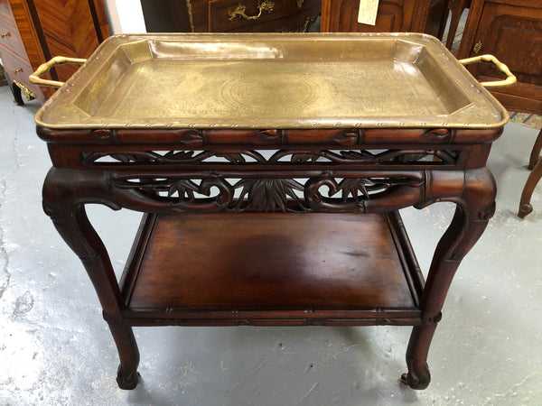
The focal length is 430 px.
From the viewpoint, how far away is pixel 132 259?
134 cm

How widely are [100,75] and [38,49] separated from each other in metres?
1.68

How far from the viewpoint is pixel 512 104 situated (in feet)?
6.47

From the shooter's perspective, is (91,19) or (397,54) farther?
(91,19)

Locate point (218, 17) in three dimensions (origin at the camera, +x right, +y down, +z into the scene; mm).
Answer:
(-327, -1147, 2639)

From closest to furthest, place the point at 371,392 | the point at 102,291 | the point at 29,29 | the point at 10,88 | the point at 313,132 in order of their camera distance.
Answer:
the point at 313,132 < the point at 102,291 < the point at 371,392 < the point at 29,29 < the point at 10,88

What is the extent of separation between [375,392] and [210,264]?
0.64 metres

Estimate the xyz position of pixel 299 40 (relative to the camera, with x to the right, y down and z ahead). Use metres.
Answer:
(0.08, -0.49, 1.27)

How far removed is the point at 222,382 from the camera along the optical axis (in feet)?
4.39

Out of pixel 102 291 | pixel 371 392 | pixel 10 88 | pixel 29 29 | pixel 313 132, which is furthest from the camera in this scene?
pixel 10 88

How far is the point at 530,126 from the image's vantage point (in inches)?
103

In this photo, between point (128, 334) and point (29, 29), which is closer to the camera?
point (128, 334)

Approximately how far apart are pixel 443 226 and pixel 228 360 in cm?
113

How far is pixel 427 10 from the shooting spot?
2.12 metres

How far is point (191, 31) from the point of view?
2648 mm

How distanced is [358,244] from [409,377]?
0.43 meters

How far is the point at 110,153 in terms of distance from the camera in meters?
0.88

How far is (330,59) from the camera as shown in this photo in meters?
1.27

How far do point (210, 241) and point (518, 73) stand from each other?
5.32 ft

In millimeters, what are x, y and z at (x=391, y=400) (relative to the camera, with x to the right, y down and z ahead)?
(364, 595, 1288)

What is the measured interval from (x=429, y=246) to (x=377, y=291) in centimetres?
69

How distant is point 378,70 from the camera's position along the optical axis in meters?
1.21

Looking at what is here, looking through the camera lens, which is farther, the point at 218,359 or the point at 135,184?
the point at 218,359
